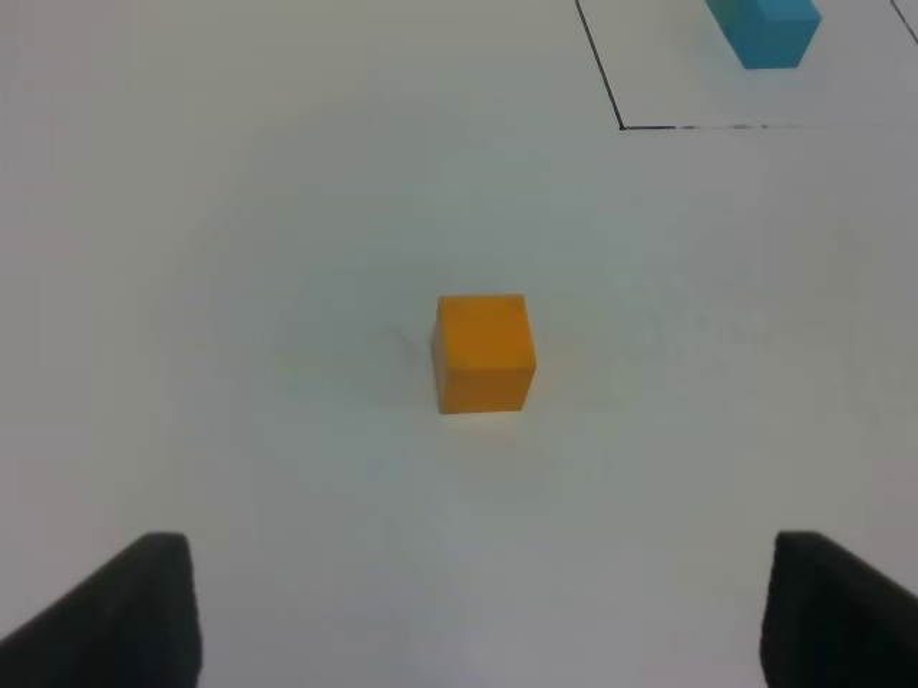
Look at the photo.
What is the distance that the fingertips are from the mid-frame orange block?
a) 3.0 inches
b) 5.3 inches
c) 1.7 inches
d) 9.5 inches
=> d
